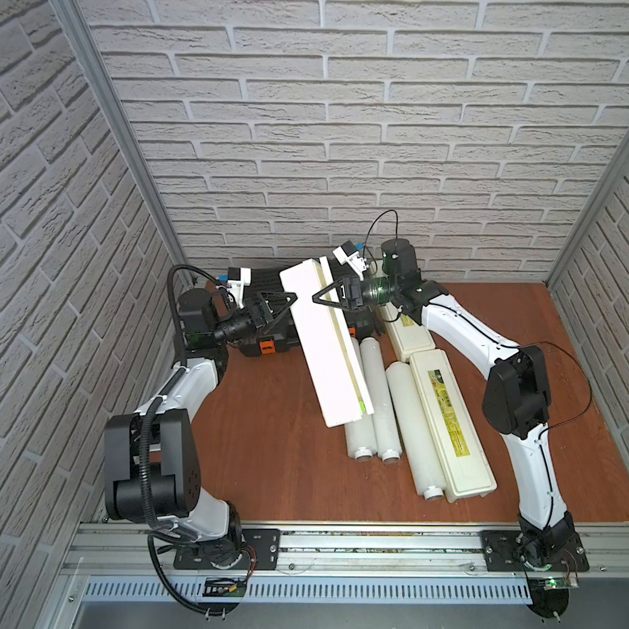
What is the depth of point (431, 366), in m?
0.937
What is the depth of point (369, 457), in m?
0.841
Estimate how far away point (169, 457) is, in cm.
45.4
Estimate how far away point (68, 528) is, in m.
0.752
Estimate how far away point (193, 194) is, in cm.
103.6
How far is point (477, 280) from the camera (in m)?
1.271
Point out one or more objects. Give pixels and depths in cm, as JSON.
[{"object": "aluminium base rail", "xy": [335, 553], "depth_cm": 76.9}]
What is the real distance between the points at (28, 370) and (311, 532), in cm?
60.2
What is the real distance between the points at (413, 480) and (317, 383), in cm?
30.1
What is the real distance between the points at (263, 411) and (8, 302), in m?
0.543
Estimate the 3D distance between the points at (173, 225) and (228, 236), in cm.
15.3
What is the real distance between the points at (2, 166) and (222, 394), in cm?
61.3
